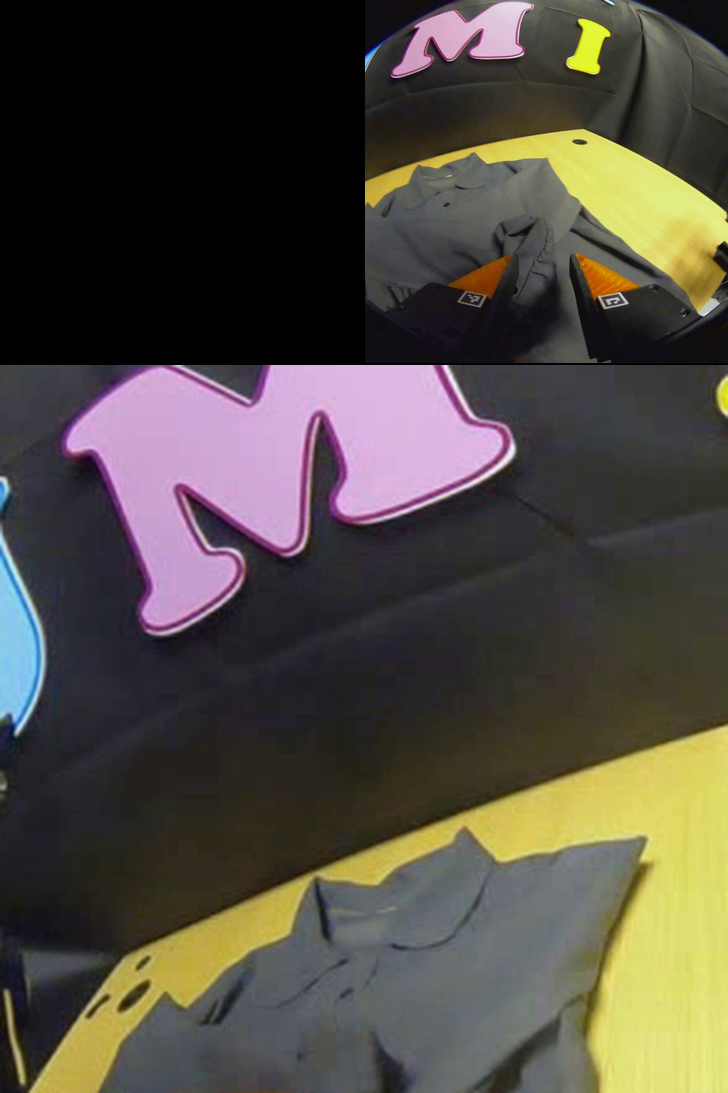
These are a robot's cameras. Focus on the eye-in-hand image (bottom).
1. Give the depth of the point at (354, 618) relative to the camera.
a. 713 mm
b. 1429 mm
a
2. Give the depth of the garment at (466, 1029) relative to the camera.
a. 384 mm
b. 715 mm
a
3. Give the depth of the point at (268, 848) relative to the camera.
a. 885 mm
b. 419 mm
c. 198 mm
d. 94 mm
a
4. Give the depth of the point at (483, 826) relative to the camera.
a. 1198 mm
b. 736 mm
b
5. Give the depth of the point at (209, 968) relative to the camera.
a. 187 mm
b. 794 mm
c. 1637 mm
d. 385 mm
b
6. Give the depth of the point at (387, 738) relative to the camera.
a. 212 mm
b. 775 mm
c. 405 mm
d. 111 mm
b
